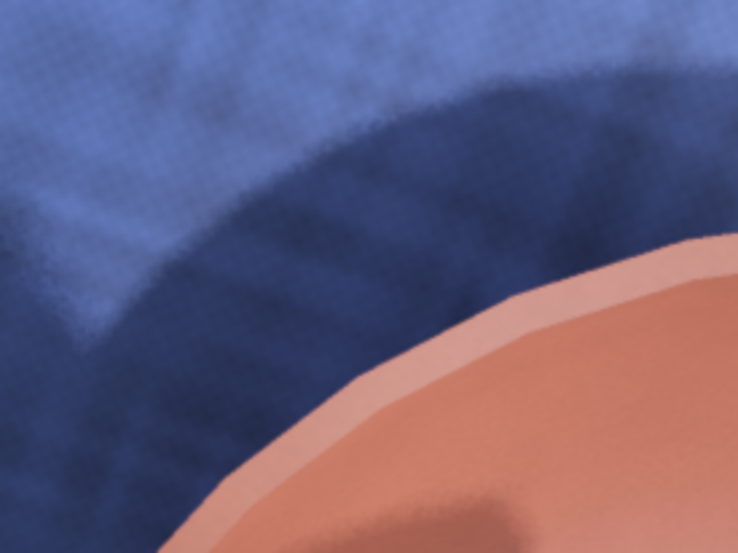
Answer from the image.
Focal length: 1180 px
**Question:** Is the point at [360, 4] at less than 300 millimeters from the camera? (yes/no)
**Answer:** Yes

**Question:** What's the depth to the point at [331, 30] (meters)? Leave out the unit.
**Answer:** 0.127

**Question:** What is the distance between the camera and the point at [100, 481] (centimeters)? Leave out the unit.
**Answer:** 13.2

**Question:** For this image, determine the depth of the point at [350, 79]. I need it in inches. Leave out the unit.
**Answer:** 5.0

